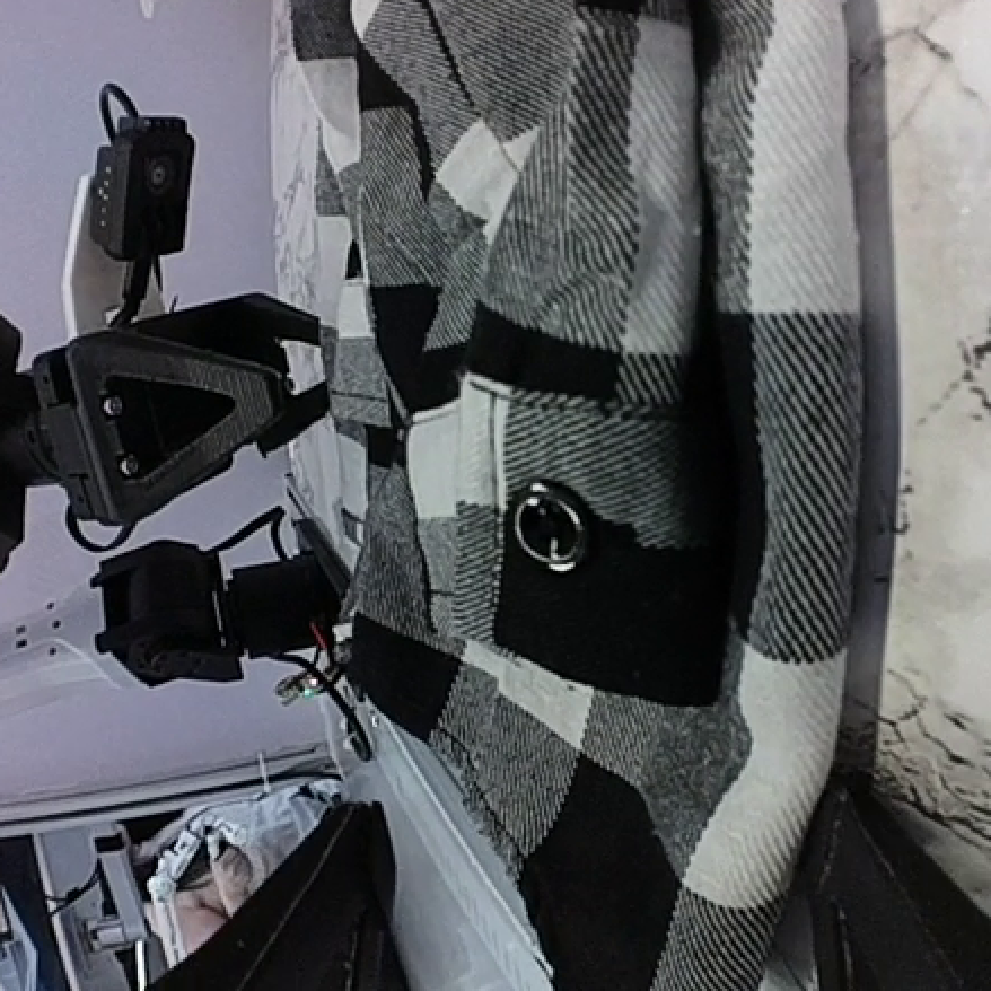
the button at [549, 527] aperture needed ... 1 centimetre
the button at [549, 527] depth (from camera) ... 10 centimetres
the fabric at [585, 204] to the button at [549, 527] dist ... 4 centimetres
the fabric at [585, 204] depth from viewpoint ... 8 centimetres
